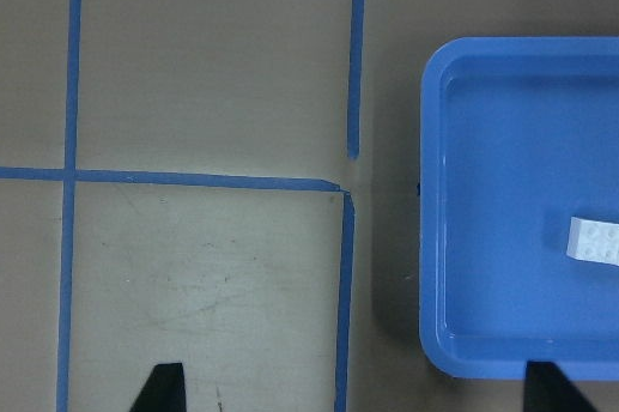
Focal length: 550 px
Prompt: How far laterally do the gripper fingers have to travel to be aligned with the tray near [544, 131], in mm?
Response: right: 177 mm

Prompt: Ignoring left-right and up-down, how far ahead of the fingers along the approach axis is the tray, in mm?
Response: 304 mm

Prompt: The tray relative to the end effector axis, up/down, as seen from the wrist camera, in mm?
Response: up: 57 mm

